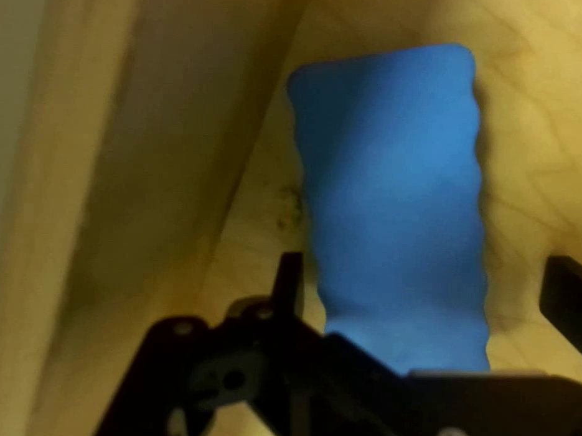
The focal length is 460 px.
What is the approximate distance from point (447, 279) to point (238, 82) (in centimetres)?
8.3

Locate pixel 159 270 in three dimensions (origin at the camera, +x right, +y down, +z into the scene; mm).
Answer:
(-35, 14, 125)

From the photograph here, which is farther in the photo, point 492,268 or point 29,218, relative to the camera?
point 492,268

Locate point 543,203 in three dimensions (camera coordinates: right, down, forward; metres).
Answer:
(0.085, -0.005, 0.147)

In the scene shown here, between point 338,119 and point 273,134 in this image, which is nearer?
point 338,119

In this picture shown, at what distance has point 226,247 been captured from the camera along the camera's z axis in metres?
0.175

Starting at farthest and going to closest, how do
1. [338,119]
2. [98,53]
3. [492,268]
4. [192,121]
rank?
[492,268], [338,119], [192,121], [98,53]

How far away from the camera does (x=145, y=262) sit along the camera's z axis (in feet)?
0.368

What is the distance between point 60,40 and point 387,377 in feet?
0.249

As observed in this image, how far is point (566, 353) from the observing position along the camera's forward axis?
161 millimetres

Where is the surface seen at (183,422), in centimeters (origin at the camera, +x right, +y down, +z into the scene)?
(-2.0, 3.9, 8.9)

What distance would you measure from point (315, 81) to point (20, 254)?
0.087 m

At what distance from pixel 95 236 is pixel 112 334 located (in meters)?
0.038

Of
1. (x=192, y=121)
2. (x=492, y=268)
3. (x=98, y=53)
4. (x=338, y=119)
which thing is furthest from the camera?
(x=492, y=268)

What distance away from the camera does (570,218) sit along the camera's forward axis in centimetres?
14.6

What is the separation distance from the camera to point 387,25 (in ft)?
0.464

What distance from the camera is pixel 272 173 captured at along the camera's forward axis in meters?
0.162

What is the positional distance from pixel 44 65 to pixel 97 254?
0.035 meters

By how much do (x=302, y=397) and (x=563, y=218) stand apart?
0.360ft

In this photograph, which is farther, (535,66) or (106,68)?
(535,66)

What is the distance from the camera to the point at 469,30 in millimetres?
136

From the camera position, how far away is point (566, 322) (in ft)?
0.441

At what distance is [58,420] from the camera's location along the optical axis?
0.342ft
